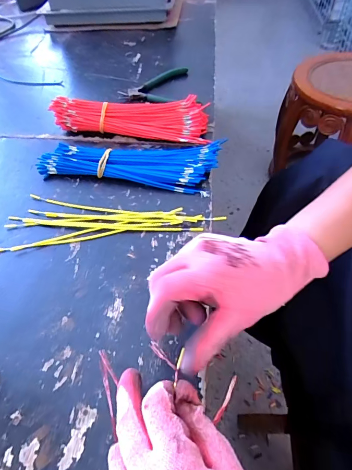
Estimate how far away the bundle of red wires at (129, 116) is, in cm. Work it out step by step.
Edges: (54, 119), (208, 119)
Real size: about 25.1 cm
Size in the image = 208 - 54 = 154 px
Focal length: about 330 px
Distance = focal length * real size / size in the image = 330 * 25.1 / 154 = 53.8 cm
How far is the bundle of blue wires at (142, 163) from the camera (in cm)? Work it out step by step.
Edges: (37, 169), (217, 165)
Real size: about 26.0 cm
Size in the image = sqrt((217 - 37)^2 + (169 - 165)^2) = 180 px
Distance = focal length * real size / size in the image = 330 * 26.0 / 180 = 47.7 cm
